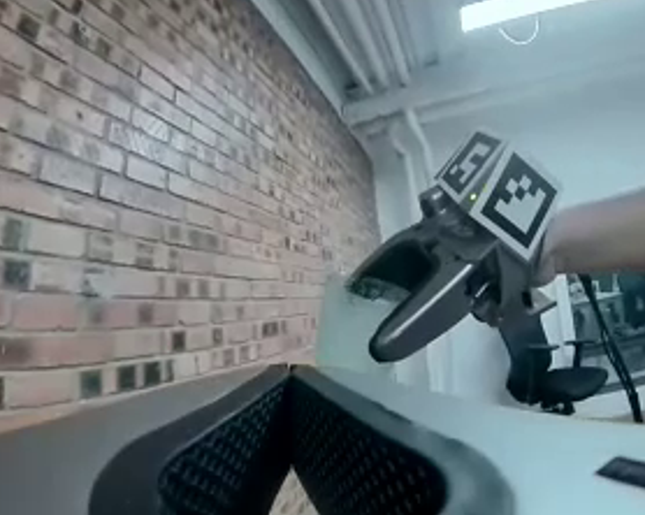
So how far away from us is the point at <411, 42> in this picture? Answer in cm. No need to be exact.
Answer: 233cm
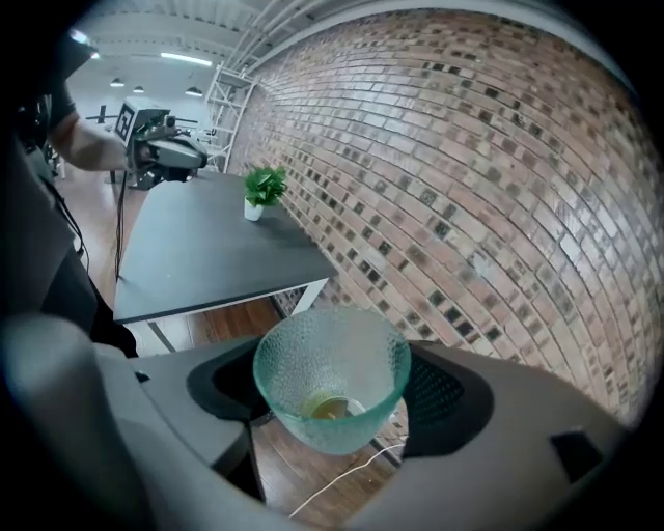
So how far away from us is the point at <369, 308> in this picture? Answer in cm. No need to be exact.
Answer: 65cm
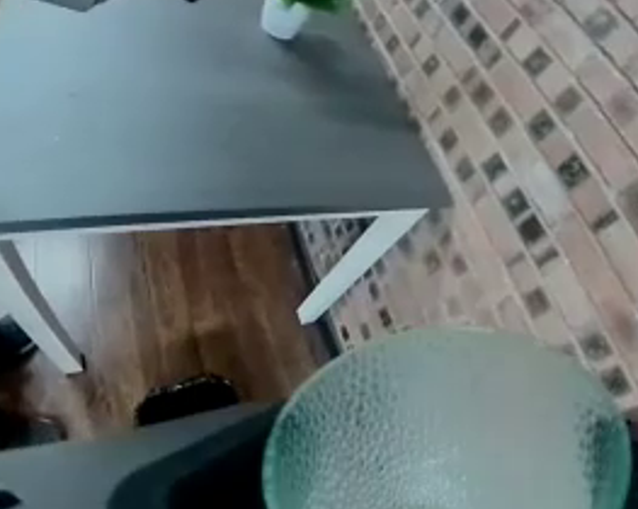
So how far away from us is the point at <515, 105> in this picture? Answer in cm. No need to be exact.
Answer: 53cm
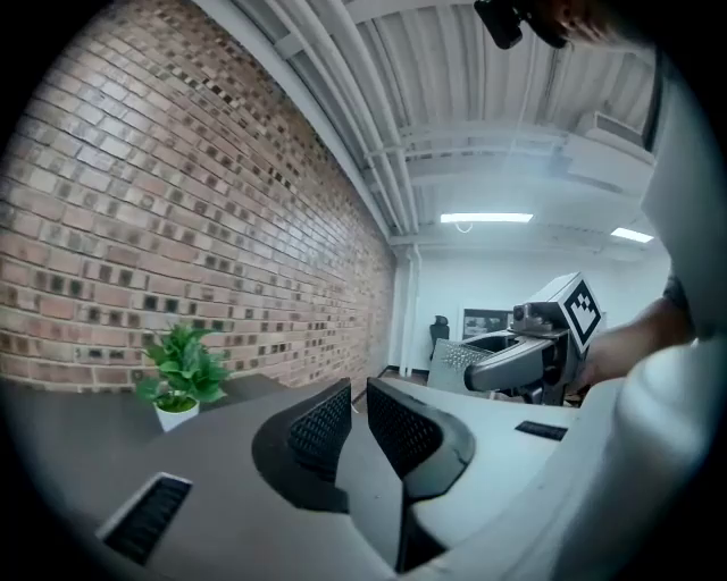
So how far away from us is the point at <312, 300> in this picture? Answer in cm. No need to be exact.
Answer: 112cm
